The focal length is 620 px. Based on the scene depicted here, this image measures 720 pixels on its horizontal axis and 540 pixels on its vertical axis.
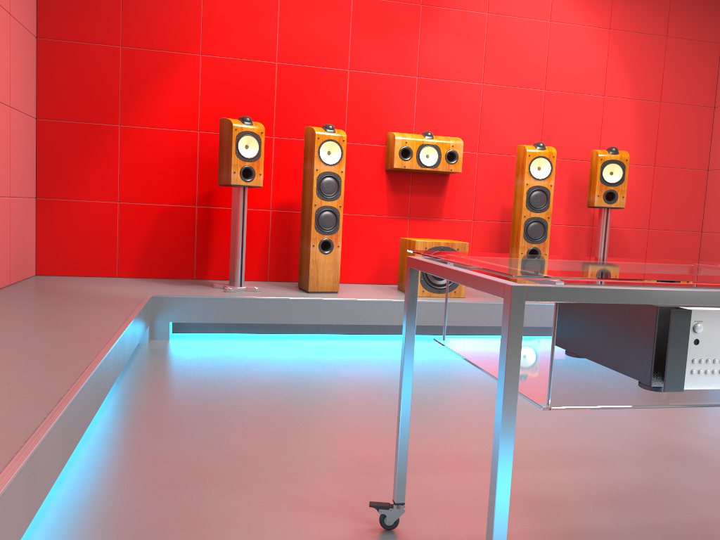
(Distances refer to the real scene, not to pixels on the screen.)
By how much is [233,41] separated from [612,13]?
9.32 feet

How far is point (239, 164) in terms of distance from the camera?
370 cm

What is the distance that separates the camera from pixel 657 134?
16.1ft

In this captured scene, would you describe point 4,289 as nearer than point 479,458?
No

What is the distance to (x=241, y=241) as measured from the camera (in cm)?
384

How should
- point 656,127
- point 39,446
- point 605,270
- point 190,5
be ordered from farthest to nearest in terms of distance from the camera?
point 656,127, point 190,5, point 39,446, point 605,270

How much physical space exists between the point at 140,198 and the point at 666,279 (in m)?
3.71

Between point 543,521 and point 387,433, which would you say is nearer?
point 543,521

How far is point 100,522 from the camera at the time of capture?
1.50m

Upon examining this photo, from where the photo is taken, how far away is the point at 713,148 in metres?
5.01

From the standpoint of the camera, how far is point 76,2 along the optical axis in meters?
3.94

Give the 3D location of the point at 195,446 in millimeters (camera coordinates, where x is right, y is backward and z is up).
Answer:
(-526, -1989, -564)

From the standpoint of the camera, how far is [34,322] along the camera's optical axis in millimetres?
2568

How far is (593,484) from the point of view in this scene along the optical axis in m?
1.86

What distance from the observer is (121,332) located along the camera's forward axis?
8.04 ft

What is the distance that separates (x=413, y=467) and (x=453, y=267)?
3.07ft

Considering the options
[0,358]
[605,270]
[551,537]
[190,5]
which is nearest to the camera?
[605,270]

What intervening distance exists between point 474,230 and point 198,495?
3.39m

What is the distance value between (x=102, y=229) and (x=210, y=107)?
1.08 meters

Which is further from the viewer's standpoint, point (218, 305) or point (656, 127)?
point (656, 127)

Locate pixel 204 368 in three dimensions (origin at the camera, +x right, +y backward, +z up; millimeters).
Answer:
(-733, -2933, -465)

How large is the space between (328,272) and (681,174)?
309 centimetres

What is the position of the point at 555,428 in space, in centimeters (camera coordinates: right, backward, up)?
(74, -235, -60)
